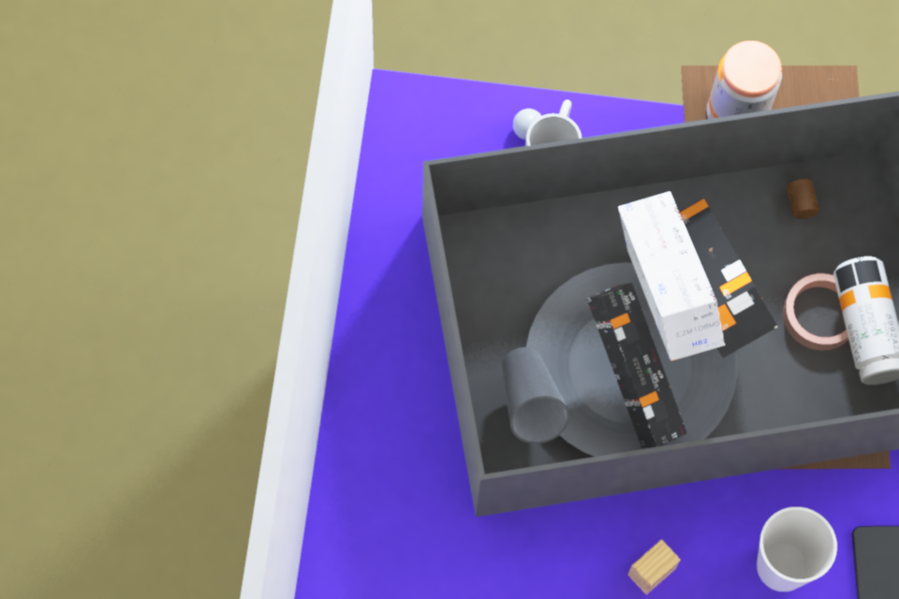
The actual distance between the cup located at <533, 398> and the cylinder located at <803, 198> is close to 0.47 m.
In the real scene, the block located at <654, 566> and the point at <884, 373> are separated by 0.37 m, point to point.
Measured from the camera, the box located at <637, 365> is 2.59 m away.
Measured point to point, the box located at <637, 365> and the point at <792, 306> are 0.24 m apart.
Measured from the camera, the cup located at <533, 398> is 2.53 m away.
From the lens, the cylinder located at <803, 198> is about 2.73 m away.
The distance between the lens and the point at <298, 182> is 3.66 m.
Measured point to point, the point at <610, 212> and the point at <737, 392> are 0.28 m apart.
